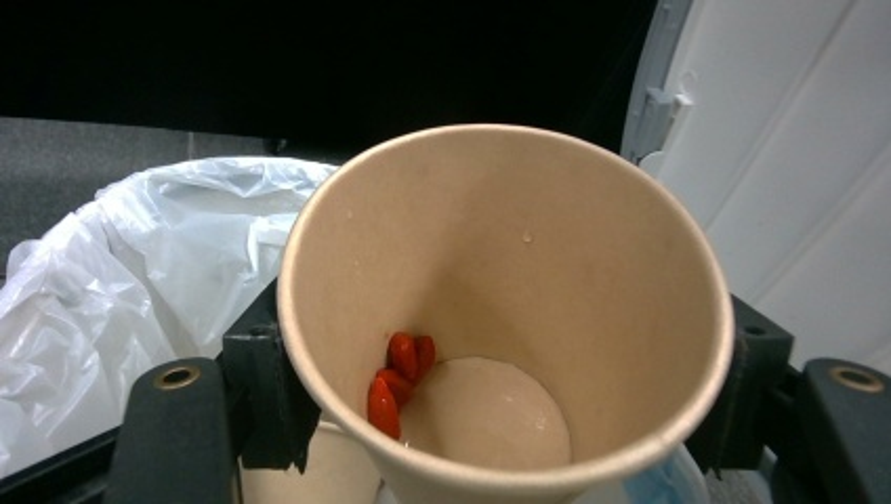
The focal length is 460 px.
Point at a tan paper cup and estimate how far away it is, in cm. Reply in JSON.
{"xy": [505, 261], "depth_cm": 12.7}
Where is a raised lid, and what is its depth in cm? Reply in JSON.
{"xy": [799, 158], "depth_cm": 13.2}
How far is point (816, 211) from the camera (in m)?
0.13
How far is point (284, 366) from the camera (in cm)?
7.0
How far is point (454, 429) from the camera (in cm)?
13.2
